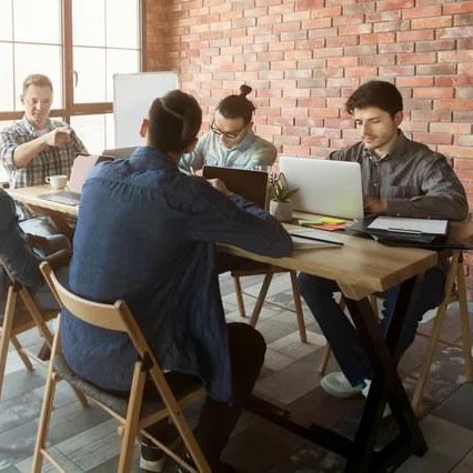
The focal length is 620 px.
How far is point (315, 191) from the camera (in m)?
2.541
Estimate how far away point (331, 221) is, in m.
2.511
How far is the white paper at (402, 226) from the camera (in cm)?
234.0
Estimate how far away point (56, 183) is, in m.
3.453
